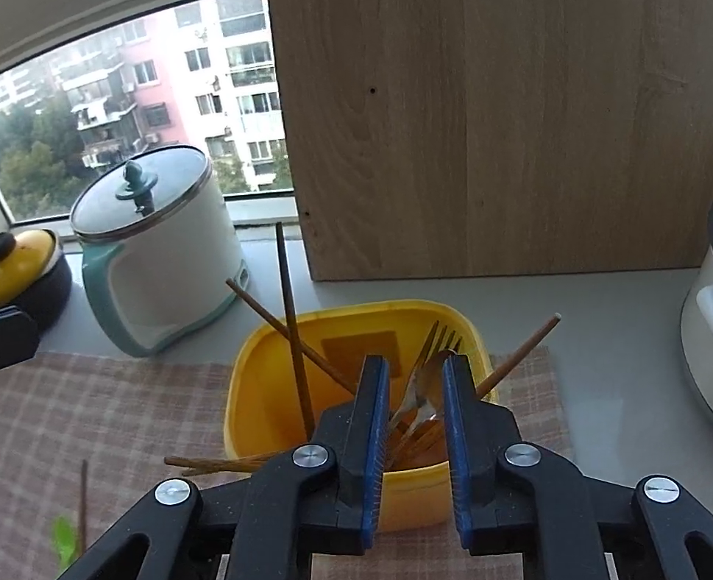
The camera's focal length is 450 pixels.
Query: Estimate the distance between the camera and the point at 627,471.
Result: approximately 296mm
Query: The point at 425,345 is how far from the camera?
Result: approximately 289mm
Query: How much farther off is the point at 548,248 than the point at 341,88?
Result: approximately 66mm
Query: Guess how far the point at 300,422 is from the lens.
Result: approximately 320mm
